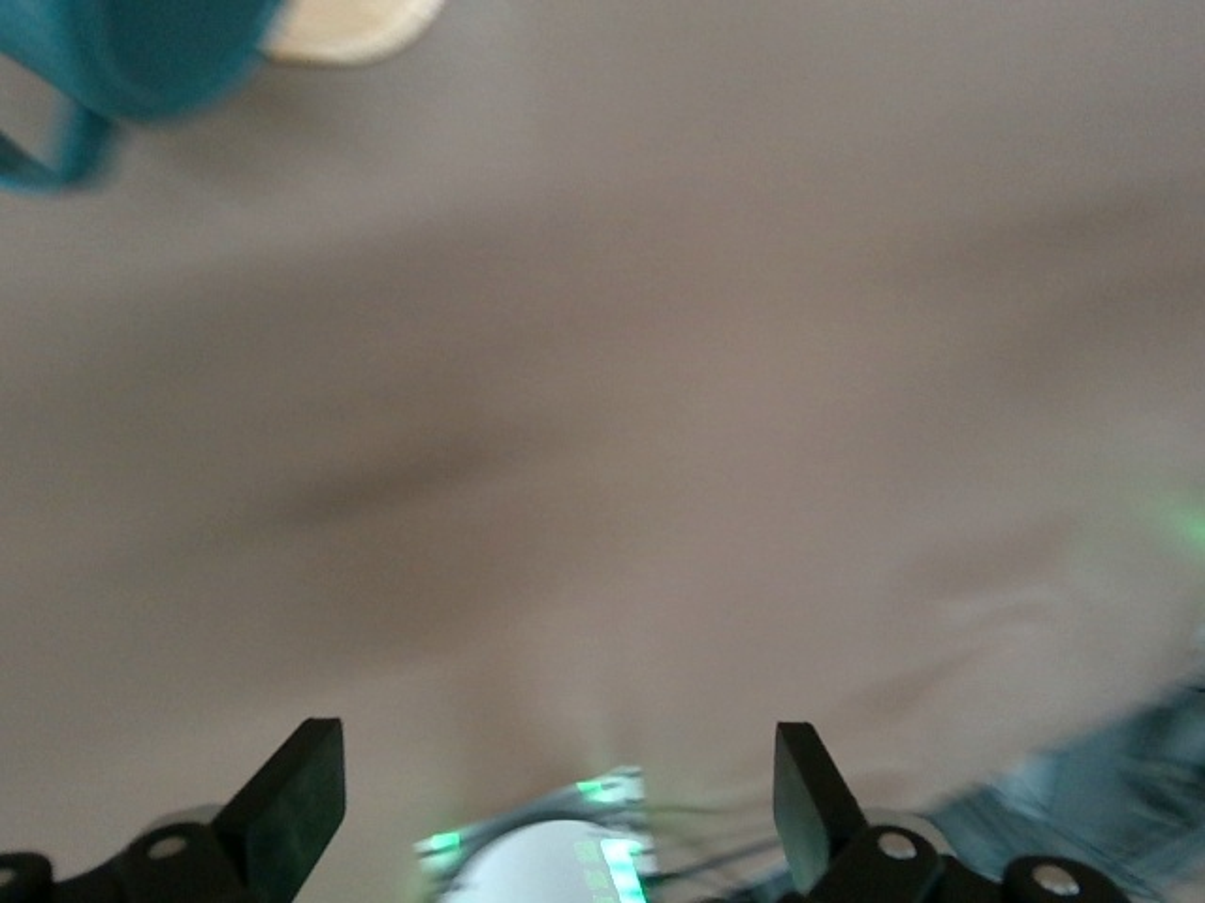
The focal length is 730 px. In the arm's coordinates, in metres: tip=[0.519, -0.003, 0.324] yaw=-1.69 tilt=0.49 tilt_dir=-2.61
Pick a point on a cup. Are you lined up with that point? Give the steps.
Cup: at (130, 57)
Where the gripper would land: (422, 333)
Gap right in the image: about -0.088 m
Gap up in the image: about 0.143 m
Image right, in the arm's axes = (cos(yaw), sin(yaw)) = (cos(-1.69), sin(-1.69)) = (-0.119, -0.993)
Image up, in the arm's axes = (-sin(yaw), cos(yaw)) = (0.993, -0.119)
Move = gap right * image right + gap up * image up = -0.088 * (-0.119, -0.993) + 0.143 * (0.993, -0.119) = (0.152, 0.070) m
Goal = tip + move = (0.519, -0.003) + (0.152, 0.070) = (0.671, 0.067) m
Distance to move = sqrt(0.152^2 + 0.070^2) = 0.167 m
Lined up (within 0.02 m)? 0.167 >= 0.02, so no
